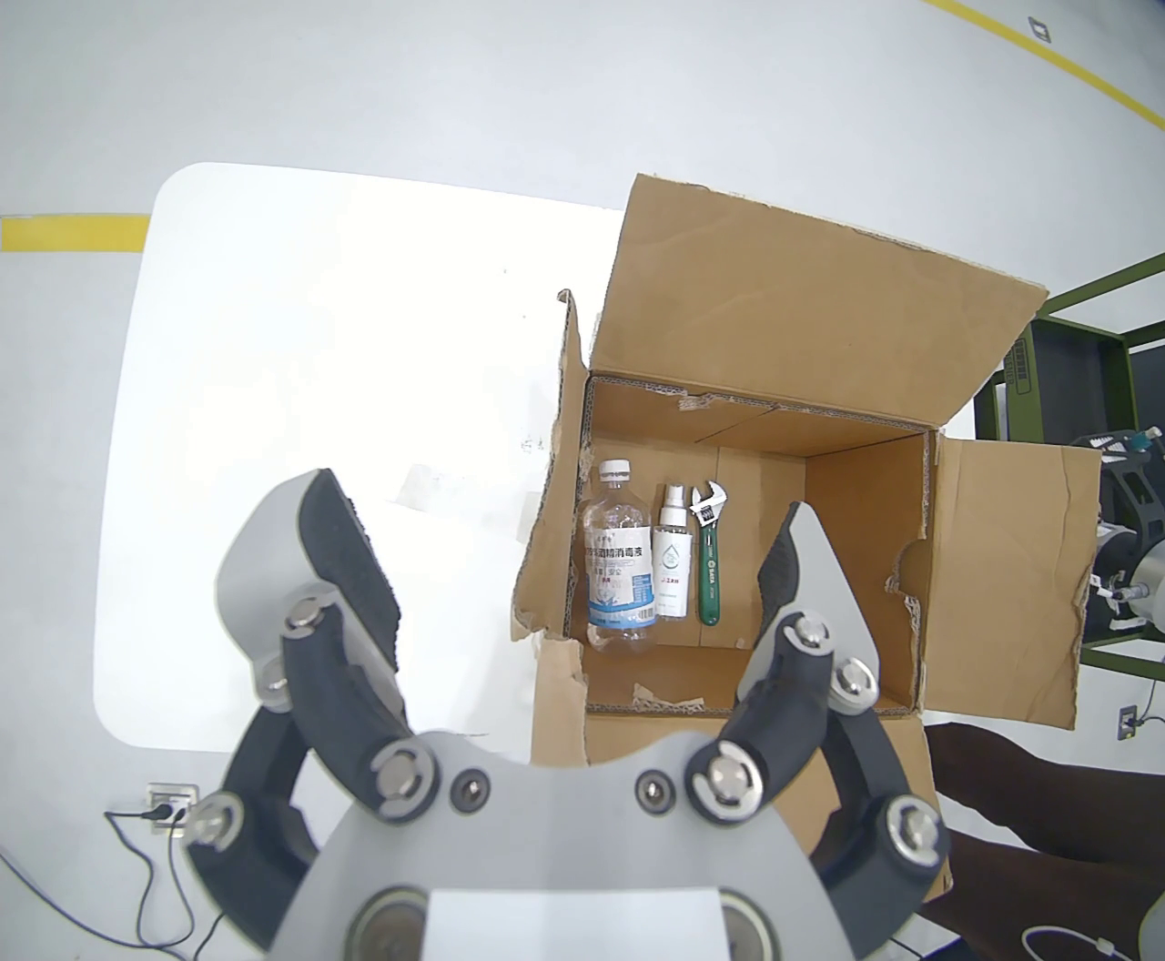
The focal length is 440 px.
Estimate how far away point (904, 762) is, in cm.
31.0
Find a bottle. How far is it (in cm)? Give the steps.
Location: (616, 521)
Edges: (614, 459), (622, 648)
Size in the image = √((622 - 614)² + (648 - 459)²) = 189 px
Physical size ≈ 17.9 cm
Depth = focal length · physical size / size in the image = 440 · 17.9 / 189 = 41.7 cm
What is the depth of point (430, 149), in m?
1.085
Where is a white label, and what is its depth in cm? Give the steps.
Location: (621, 599)
Edges: (617, 529), (622, 628)
Size in the image = √((622 - 617)² + (628 - 529)²) = 99 px
Physical size ≈ 8.9 cm
Depth = focal length · physical size / size in the image = 440 · 8.9 / 99 = 39.6 cm
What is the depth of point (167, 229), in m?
0.412
